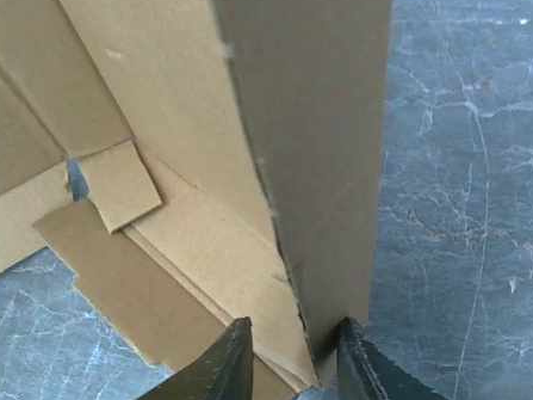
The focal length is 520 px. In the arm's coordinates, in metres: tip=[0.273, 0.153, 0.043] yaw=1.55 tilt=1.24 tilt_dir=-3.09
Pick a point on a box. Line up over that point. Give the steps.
Box: at (247, 232)
Where the gripper would land: (313, 349)
Offset right in the image ≈ -0.024 m
Offset up in the image ≈ 0.046 m
Image right, in the arm's axes = (cos(yaw), sin(yaw)) = (cos(1.55), sin(1.55)) = (0.021, 1.000)
Image up, in the arm's axes = (-sin(yaw), cos(yaw)) = (-1.000, 0.021)
Move = offset right × image right + offset up × image up = -0.024 × (0.021, 1.000) + 0.046 × (-1.000, 0.021) = (-0.047, -0.023) m
New position = tip + move = (0.273, 0.153) + (-0.047, -0.023) = (0.226, 0.130) m
Length of the move = √((-0.047)² + (-0.023)²) = 0.052 m
Already lined up (within 0.02 m)? 0.052 ≥ 0.02, so no
